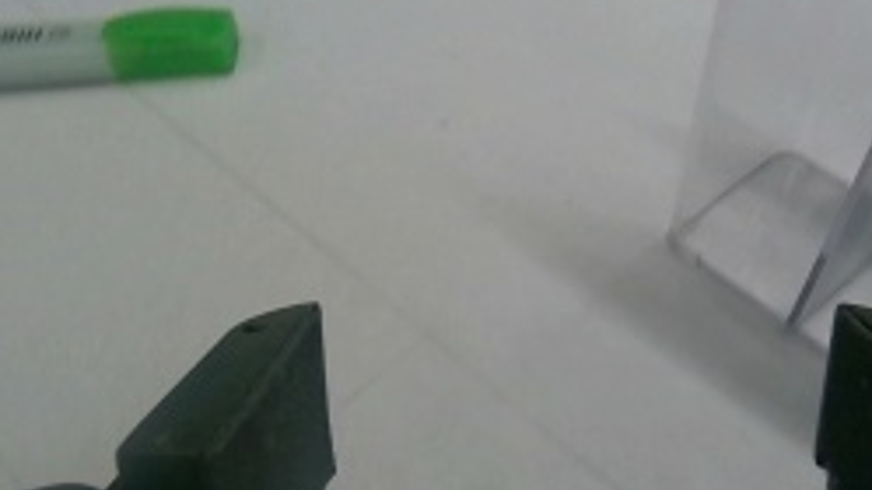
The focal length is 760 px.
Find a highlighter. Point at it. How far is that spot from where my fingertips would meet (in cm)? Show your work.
Where the fingertips would meet: at (566, 355), depth ≈ 11.2 cm
Highlighter: at (54, 50), depth ≈ 25.3 cm
Forward = object depth - fingertip depth = 25.3 - 11.2 = 14.1 cm
Right of the fingertips ≈ -16.0 cm
Down from the fingertips ≈ -9.4 cm
Distance = √(forward² + right² + down²) = √(14.1² + (-16.0)² + (-9.4)²) = 23.3 cm
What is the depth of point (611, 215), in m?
0.222
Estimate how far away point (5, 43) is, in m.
0.254
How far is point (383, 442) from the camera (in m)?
0.179
